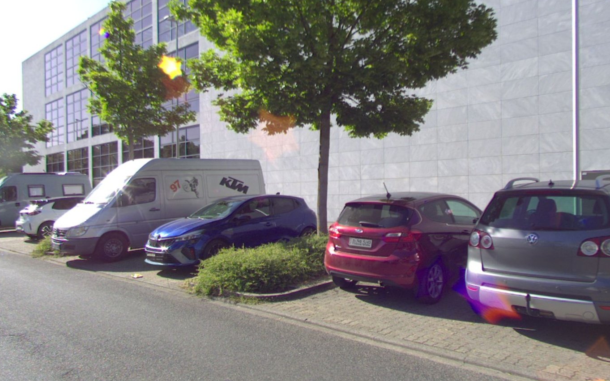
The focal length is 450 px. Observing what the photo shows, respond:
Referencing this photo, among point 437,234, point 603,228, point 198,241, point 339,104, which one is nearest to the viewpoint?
point 603,228

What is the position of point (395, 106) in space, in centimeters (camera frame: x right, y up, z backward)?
(170, 154, -833)

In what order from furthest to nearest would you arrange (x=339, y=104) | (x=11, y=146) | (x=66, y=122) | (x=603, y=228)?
(x=66, y=122) > (x=11, y=146) > (x=339, y=104) > (x=603, y=228)

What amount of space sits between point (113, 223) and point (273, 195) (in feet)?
12.4

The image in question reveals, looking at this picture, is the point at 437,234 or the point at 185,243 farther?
the point at 185,243

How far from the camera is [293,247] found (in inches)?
315

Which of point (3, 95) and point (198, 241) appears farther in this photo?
point (3, 95)

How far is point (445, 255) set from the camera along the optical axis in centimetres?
611

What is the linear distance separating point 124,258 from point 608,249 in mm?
9526

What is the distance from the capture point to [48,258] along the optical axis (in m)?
11.1

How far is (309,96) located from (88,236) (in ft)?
19.3

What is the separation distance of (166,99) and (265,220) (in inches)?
252

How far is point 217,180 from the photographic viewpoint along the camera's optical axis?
12.4 metres

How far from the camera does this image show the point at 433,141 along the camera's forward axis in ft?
52.9

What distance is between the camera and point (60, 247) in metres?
10.1

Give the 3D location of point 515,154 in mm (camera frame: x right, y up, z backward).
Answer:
(6799, 1120, -14167)

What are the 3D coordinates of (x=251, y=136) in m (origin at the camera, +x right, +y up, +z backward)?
(-2.74, 2.73, -23.09)

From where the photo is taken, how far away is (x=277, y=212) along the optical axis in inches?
388

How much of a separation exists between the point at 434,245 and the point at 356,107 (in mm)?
3223

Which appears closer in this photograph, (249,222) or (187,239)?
(187,239)

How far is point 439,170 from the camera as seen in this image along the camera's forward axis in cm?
1600

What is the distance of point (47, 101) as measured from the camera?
43.2 m

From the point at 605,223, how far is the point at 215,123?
75.0ft
